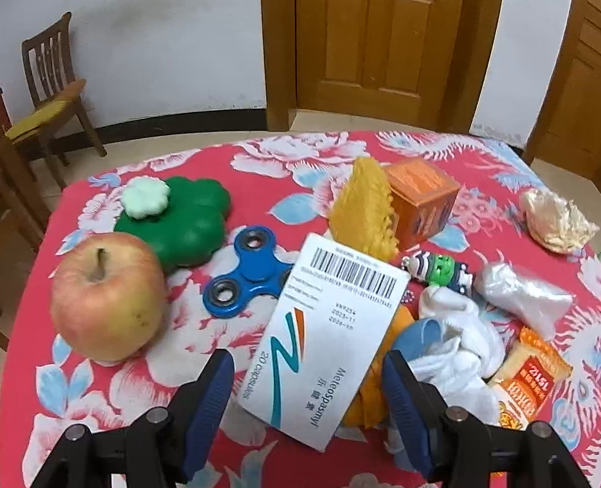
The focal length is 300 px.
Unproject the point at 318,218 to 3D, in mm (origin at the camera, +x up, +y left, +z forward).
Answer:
(20, -13, 230)

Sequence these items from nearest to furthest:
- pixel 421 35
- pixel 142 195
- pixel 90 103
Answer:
pixel 142 195 < pixel 421 35 < pixel 90 103

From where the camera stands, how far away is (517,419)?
0.341 feet

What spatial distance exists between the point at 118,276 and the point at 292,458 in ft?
0.409

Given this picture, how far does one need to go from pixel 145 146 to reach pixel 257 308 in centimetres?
164.0

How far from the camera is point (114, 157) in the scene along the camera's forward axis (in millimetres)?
1424

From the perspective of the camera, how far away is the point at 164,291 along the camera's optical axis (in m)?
0.158

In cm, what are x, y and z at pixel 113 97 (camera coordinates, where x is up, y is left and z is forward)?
(84.5, 103.6, 130.9)

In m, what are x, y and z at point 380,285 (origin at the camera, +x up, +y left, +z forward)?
(-0.017, -0.033, 0.120)

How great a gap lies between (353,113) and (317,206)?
150.7cm

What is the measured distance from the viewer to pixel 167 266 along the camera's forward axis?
191mm

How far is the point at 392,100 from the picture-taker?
4.732 feet

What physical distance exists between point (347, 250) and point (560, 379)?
15.4 cm

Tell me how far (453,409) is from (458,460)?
0.020m

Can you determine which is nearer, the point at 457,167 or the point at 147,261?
the point at 147,261

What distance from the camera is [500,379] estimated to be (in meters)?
0.121

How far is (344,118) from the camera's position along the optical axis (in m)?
1.542

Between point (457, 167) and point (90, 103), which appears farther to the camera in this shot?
point (90, 103)

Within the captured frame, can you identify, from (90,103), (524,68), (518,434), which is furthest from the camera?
(90,103)

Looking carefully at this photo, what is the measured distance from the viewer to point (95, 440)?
58 millimetres

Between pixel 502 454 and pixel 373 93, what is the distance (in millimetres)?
1666

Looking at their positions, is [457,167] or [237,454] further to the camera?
[457,167]

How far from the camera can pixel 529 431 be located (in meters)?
0.053
